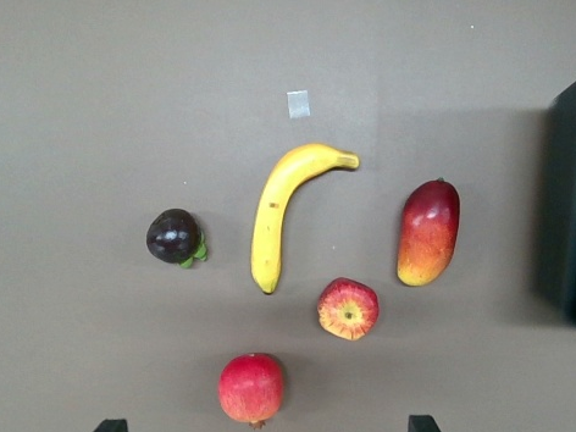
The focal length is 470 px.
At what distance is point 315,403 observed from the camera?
0.577 m

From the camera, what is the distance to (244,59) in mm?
560

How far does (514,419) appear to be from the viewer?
561 millimetres

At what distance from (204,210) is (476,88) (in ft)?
1.137

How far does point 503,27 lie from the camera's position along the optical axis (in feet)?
1.768

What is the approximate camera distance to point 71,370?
595mm

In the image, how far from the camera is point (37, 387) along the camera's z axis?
1.965ft

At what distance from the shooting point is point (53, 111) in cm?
57.7

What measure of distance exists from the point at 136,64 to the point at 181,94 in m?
0.063

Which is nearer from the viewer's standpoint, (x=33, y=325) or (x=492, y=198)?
(x=492, y=198)

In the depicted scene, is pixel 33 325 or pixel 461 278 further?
pixel 33 325

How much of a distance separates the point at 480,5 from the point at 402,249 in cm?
28.8

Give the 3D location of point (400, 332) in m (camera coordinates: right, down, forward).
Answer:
(0.138, 0.142, 0.565)

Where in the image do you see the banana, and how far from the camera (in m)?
(280, 210), 0.534 m

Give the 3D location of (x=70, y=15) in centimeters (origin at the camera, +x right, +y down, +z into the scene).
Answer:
(-25.2, -23.2, 57.0)

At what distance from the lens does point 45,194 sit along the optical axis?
58.4 cm

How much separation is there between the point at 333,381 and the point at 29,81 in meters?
0.514

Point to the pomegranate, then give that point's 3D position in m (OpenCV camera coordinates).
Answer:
(252, 388), at (-0.040, 0.192, 0.515)
